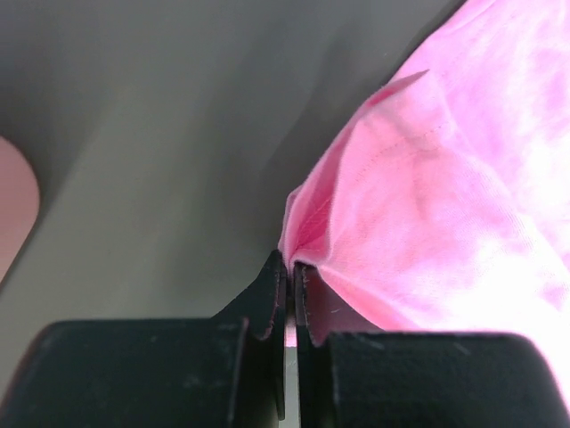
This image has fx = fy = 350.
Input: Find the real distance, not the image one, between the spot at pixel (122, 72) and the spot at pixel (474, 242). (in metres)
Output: 0.158 metres.
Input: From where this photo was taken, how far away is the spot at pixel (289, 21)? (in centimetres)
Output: 13.2 centimetres.
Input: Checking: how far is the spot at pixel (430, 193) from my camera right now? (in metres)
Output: 0.146 metres.
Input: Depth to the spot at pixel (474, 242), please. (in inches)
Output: 5.9 inches.
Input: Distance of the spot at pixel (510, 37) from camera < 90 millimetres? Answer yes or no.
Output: No.
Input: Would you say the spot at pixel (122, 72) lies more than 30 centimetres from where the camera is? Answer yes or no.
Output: No.
